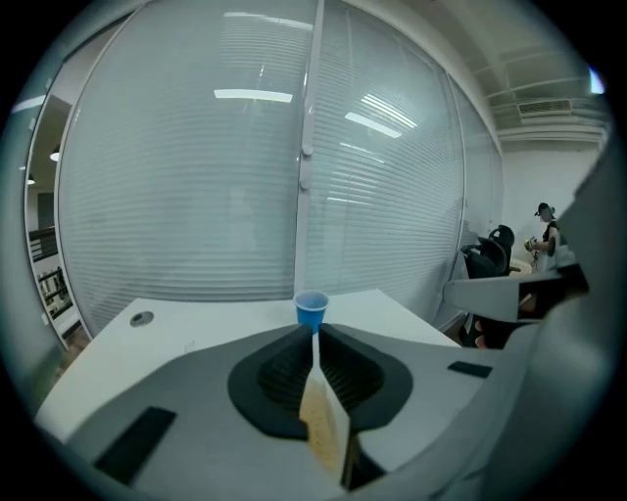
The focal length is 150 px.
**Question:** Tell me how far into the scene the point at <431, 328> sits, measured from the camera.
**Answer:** 11.3 inches.

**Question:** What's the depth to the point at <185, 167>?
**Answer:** 11.7 inches.

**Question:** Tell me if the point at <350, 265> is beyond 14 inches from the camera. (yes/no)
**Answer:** Yes.

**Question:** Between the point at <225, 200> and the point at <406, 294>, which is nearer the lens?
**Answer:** The point at <225, 200>.

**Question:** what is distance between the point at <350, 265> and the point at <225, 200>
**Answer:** 18.1 inches.

